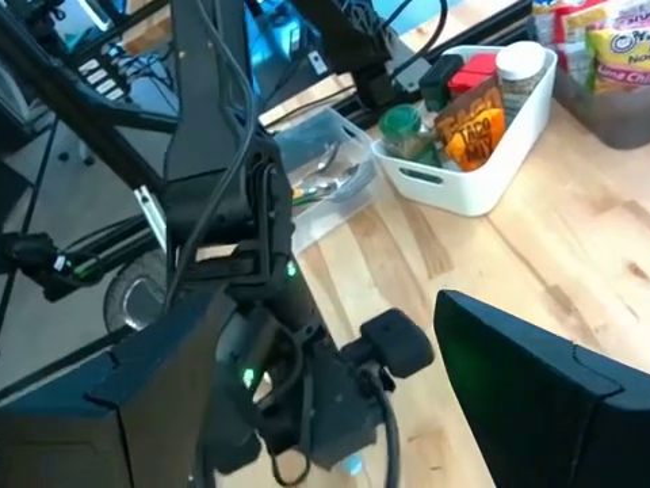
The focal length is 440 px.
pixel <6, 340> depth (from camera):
2123 millimetres.
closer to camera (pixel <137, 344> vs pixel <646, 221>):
Pixel <137, 344>.
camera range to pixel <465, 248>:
489 millimetres.
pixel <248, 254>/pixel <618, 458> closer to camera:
Pixel <618, 458>.
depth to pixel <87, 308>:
2022 millimetres.
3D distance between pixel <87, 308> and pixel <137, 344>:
2255 millimetres.
